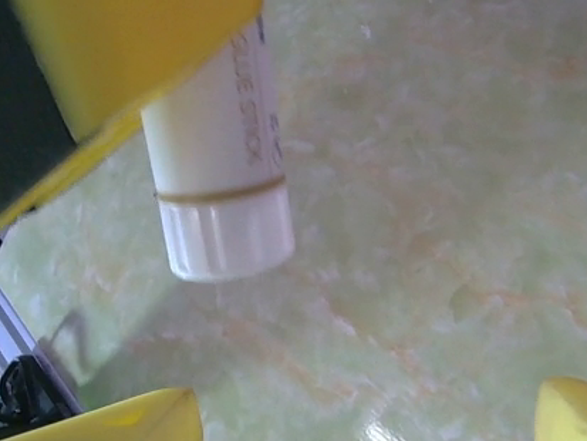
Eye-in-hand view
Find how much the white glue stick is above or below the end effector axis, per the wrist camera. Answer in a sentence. Go 4.1cm up.
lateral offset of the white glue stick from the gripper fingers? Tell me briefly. Something like 2.7cm left.
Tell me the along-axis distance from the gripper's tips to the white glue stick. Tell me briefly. 2.2cm ahead.
